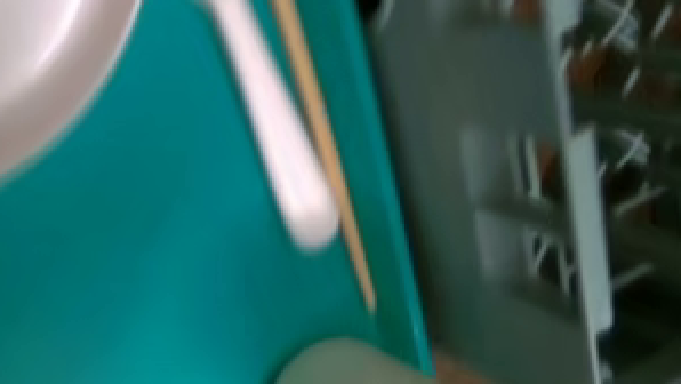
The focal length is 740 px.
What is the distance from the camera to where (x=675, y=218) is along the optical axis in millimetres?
367

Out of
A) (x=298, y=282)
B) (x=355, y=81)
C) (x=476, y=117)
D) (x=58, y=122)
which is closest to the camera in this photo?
(x=58, y=122)

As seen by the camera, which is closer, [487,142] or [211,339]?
[487,142]

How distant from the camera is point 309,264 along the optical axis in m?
0.30

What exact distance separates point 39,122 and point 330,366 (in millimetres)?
142

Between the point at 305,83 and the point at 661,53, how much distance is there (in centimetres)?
14.8

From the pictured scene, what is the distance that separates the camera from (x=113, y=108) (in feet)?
0.82

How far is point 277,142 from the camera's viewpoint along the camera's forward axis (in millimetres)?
271

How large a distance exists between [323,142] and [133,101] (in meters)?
0.07

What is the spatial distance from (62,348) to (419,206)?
146 mm

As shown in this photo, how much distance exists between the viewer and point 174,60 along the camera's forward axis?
0.834 feet

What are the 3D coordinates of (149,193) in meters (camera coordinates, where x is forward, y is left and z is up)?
(0.262, 0.069, 0.000)

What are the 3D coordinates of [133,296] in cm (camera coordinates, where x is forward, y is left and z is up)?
(26.8, 7.7, -3.9)

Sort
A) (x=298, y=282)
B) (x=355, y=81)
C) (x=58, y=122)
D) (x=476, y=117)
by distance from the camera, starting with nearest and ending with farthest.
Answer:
(x=58, y=122)
(x=476, y=117)
(x=355, y=81)
(x=298, y=282)

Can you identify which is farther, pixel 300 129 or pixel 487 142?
pixel 300 129

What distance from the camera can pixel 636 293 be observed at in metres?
0.35

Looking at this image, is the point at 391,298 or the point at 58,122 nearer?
the point at 58,122

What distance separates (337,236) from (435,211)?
0.04 meters

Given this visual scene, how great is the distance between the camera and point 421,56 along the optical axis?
25.6cm

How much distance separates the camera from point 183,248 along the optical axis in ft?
0.89

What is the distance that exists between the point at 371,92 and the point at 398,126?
0.055 ft

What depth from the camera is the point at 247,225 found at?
0.28 meters

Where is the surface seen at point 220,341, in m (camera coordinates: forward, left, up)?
(0.289, 0.048, -0.059)
